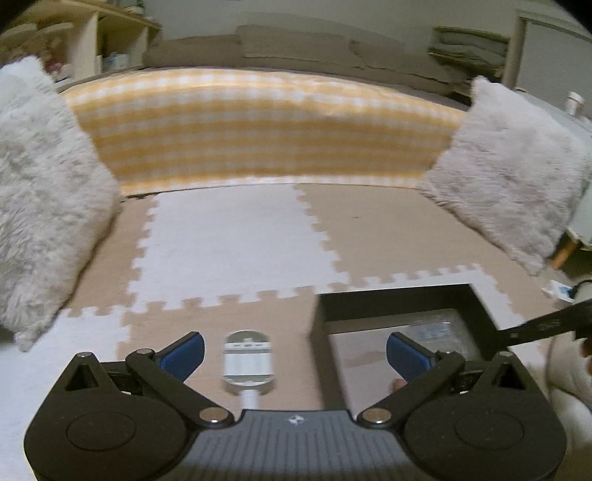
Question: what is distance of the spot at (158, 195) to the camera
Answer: It's about 0.482 m away.

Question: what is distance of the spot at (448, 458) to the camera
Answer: It's about 0.040 m away.

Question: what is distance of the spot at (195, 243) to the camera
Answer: It's about 0.388 m away.

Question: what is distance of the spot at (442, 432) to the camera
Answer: It's about 0.049 m away.

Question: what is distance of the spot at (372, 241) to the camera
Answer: It's about 0.436 m away.

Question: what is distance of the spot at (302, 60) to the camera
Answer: It's about 1.191 m away.

